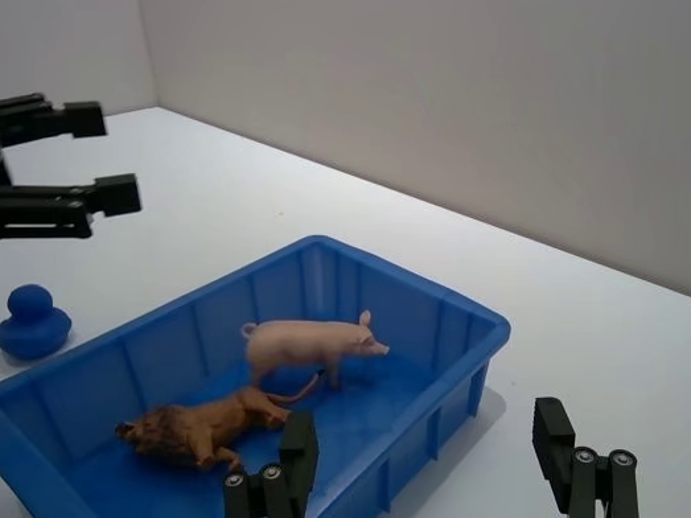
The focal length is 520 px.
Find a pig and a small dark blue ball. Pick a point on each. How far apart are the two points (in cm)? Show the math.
Pig: pixel (313, 346), depth ≈ 34.1 cm
Small dark blue ball: pixel (32, 323), depth ≈ 36.7 cm
Difference in the image plane ≈ 20.7 cm
Depth difference = 36.7 - 34.1 = 2.6 cm
Straight-line distance = √(difference in the image plane² + depth difference²) = √(20.7² + 2.6²) = 20.9 cm
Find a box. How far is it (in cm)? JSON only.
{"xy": [426, 305], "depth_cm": 35.6}
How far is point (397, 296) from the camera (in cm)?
37.0
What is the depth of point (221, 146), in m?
0.734
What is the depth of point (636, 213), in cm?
48.9
